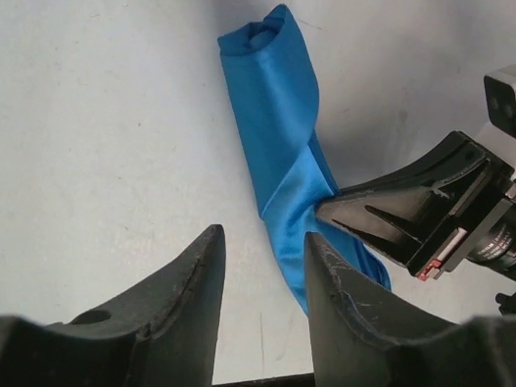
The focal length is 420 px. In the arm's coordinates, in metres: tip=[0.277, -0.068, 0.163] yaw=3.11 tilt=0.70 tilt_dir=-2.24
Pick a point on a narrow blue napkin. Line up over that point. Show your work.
Narrow blue napkin: at (264, 57)
Spot straight below the gripper: (159, 146)
Error right in the picture: about 0.058 m
Error up in the picture: about 0.057 m
Picture right, in the arm's axes = (cos(yaw), sin(yaw)) = (cos(3.11), sin(3.11)) = (-1.000, 0.032)
Picture up, in the arm's axes = (-sin(yaw), cos(yaw)) = (-0.032, -1.000)
Move = error right * picture right + error up * picture up = 0.058 * (-1.000, 0.032) + 0.057 * (-0.032, -1.000) = (-0.060, -0.055) m
New position = tip + move = (0.277, -0.068) + (-0.060, -0.055) = (0.217, -0.123) m
Length of the move = sqrt((-0.060)^2 + (-0.055)^2) = 0.081 m
Lined up already (within 0.02 m)? 0.081 >= 0.02, so no
